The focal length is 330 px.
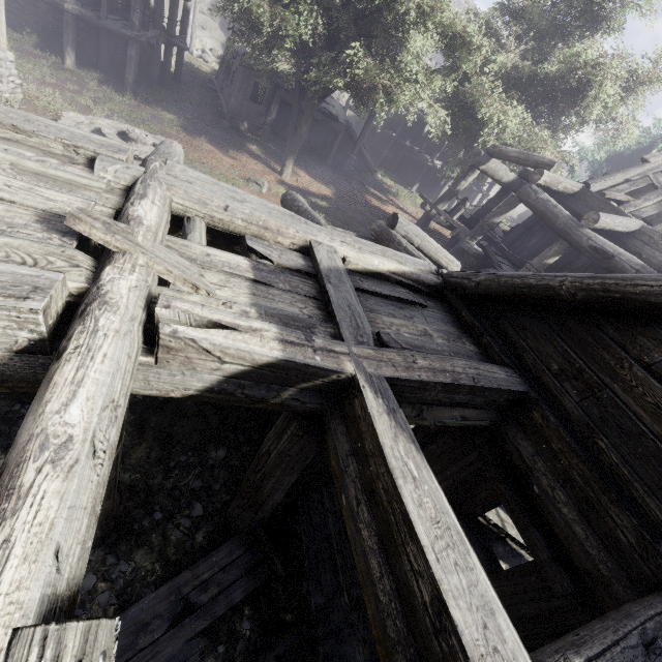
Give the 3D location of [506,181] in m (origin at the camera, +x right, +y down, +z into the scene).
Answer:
(6.68, -5.70, 12.62)

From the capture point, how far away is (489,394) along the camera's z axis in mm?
3791

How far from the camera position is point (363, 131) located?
21312 mm

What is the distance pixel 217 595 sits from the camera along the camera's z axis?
15.0ft

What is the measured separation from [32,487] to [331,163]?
79.8ft

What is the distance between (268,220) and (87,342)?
2726mm

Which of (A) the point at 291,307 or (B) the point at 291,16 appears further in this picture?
(B) the point at 291,16

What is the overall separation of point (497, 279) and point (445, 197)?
9.30 meters

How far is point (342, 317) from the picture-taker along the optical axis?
343cm

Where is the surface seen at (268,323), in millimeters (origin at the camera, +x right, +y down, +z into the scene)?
(-525, -65, 2779)

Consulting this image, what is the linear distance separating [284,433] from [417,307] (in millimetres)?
2572

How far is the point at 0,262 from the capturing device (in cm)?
201

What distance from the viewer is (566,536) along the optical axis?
3418 millimetres

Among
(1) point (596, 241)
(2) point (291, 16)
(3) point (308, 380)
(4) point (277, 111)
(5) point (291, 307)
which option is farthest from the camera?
(4) point (277, 111)

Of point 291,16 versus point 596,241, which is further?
point 291,16

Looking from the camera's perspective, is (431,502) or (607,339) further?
(607,339)

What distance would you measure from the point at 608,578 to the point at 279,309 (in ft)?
13.0

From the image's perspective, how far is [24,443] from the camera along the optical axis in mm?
1446

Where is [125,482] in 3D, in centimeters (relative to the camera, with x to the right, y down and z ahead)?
(-316, 233, 509)

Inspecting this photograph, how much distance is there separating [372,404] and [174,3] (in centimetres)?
2440

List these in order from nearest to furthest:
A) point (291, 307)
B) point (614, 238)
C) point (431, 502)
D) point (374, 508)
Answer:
point (431, 502) < point (374, 508) < point (291, 307) < point (614, 238)

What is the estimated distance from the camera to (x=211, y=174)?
1322cm

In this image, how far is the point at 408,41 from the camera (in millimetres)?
12609
